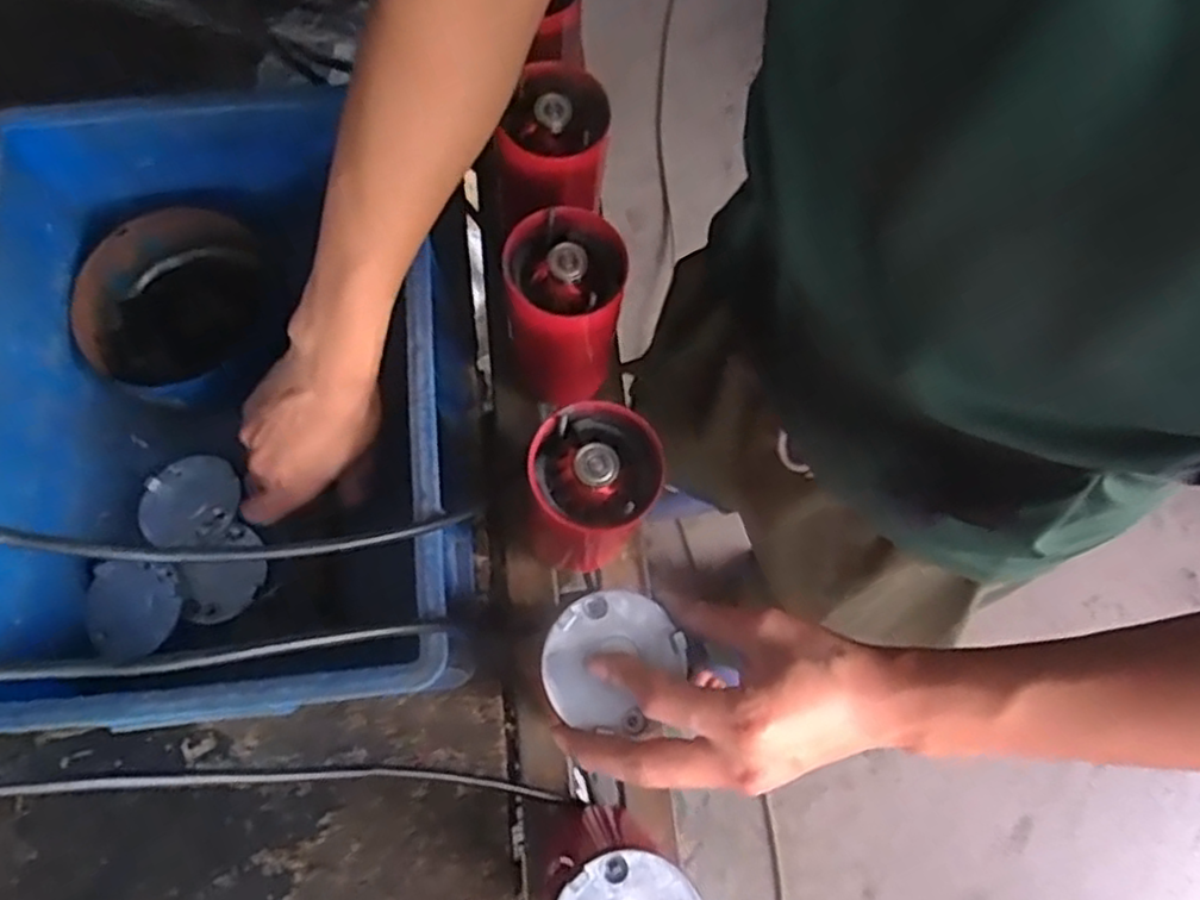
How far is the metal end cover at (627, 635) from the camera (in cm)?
42.2
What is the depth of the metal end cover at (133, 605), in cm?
57.5
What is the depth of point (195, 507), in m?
0.584
